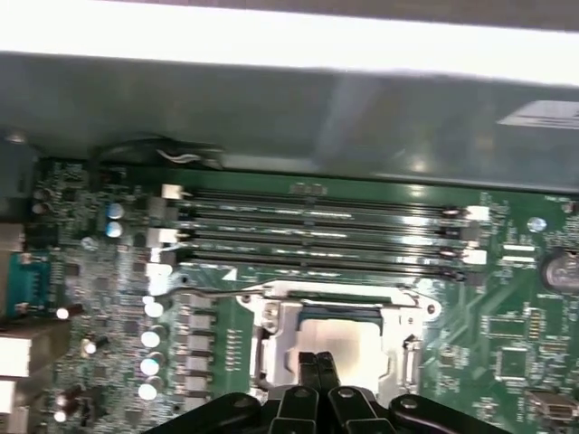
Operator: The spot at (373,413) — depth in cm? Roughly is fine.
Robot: 10 centimetres
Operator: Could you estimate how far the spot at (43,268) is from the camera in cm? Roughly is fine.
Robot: 18 centimetres
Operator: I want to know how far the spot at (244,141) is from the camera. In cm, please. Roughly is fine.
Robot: 14 centimetres
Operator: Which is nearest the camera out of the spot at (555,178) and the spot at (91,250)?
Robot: The spot at (555,178)
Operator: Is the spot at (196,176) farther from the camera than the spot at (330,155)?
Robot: Yep
